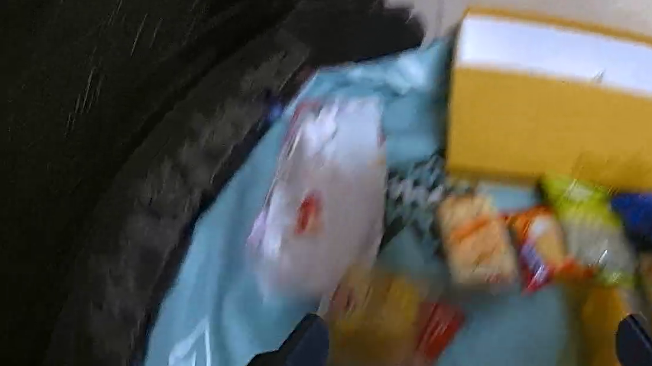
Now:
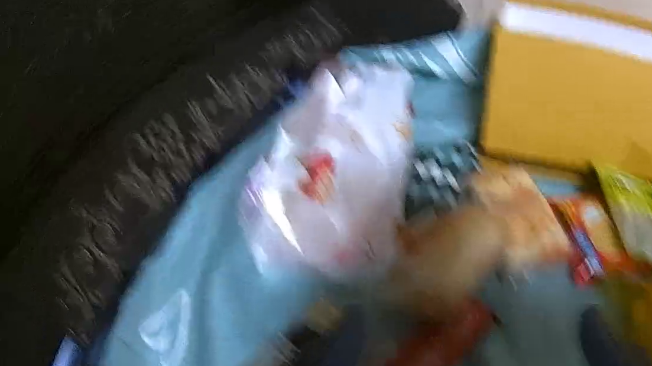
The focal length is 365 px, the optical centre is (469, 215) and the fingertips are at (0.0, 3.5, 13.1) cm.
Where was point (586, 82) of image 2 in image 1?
[538, 107]
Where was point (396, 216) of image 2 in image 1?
[375, 241]
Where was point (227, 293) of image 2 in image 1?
[241, 318]
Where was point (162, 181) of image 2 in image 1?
[167, 227]
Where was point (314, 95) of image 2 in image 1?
[297, 136]
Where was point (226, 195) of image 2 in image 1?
[227, 232]
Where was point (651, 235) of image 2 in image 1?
[597, 239]
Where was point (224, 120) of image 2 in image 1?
[214, 157]
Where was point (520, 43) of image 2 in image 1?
[475, 78]
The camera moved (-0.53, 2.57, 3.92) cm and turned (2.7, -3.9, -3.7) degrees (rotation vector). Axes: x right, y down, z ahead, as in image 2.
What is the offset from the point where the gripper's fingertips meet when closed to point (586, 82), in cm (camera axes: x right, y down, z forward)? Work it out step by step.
Same point in image 1: (538, 107)
Lens distortion: too large to triangulate
Estimated depth ≈ 23.8 cm
Right of the camera ≈ 8.3 cm
Down from the camera ≈ -9.5 cm
From the fingertips = (right, down, depth) - fingertips = (8.3, -9.5, 23.8) - (0.0, 3.5, 13.1) = (8.3, -13.0, 10.7) cm
Would closing now pinch that exact spot? no
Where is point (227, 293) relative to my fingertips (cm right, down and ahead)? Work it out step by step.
Same point in image 1: (241, 318)
Lens distortion: too large to triangulate
Estimated depth ≈ 18.9 cm
Right of the camera ≈ -15.2 cm
Down from the camera ≈ 4.9 cm
From the fingertips = (right, down, depth) - fingertips = (-15.2, 4.9, 18.9) - (0.0, 3.5, 13.1) = (-15.2, 1.4, 5.8) cm
Would closing now pinch that exact spot? no
